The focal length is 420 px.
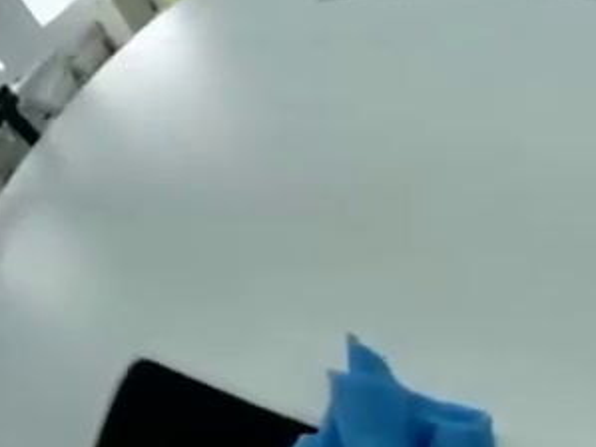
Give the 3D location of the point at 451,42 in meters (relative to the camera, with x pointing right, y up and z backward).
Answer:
(0.100, 0.134, -0.267)

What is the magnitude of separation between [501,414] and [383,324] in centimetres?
5.7

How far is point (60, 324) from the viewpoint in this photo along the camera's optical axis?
25.6 centimetres

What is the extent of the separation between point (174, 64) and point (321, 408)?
1.445 ft

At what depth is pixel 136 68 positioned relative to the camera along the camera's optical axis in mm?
541

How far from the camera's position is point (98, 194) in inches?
13.28

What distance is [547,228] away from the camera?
0.500ft

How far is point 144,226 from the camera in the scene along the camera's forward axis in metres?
0.27

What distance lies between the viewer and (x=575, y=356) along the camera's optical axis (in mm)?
117

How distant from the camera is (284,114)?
280 mm

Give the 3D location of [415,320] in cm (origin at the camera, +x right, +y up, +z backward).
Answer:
(4.5, -3.6, -15.2)

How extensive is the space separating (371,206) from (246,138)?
11.9 cm

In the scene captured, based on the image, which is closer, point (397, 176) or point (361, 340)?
point (361, 340)

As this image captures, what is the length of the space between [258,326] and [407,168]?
104 millimetres

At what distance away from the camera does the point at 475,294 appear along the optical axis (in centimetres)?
14.8

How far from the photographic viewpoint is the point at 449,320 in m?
0.15

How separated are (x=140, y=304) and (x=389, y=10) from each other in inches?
12.00

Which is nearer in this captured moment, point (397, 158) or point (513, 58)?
point (397, 158)

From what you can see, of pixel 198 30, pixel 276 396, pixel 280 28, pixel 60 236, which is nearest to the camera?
pixel 276 396

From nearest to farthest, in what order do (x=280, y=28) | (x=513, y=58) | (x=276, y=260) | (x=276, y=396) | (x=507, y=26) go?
(x=276, y=396) → (x=276, y=260) → (x=513, y=58) → (x=507, y=26) → (x=280, y=28)

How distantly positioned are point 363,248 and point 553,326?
0.285ft

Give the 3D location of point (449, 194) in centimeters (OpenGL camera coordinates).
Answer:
(6.8, 1.5, -18.3)

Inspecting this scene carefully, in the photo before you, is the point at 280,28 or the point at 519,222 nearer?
the point at 519,222
